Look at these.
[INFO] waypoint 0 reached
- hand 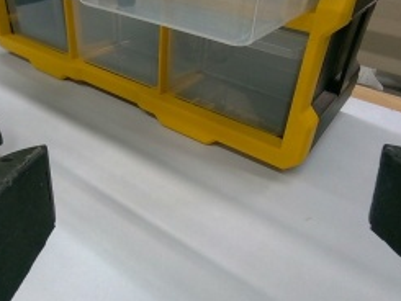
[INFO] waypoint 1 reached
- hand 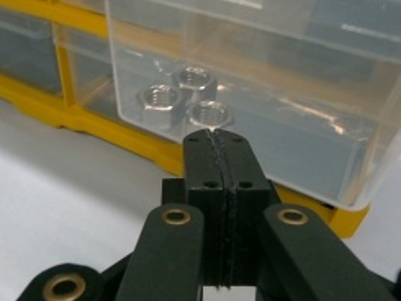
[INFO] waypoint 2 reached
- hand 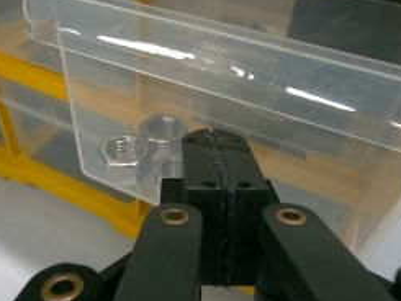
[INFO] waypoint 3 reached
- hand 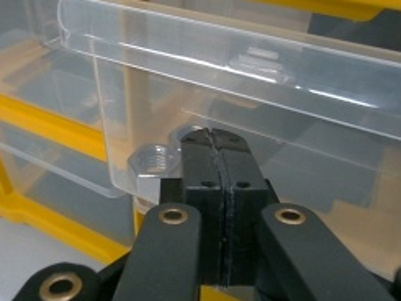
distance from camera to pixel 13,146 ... 7.8in
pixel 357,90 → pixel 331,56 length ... 0.3in
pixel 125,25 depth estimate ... 3.3in
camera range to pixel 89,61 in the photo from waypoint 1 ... 11.2in
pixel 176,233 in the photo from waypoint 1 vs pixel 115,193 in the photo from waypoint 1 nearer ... pixel 176,233 in the photo from waypoint 1
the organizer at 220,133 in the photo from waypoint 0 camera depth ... 11.1in
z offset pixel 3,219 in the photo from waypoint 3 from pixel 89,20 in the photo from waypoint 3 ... 7.3in
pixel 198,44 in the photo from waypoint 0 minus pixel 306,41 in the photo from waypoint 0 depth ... 2.2in
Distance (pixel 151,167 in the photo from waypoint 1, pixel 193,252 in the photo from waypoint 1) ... 9.8in
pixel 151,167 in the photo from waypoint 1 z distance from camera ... 12.1in
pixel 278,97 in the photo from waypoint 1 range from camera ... 5.2in
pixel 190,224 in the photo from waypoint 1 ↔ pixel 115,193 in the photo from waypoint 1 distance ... 8.7in
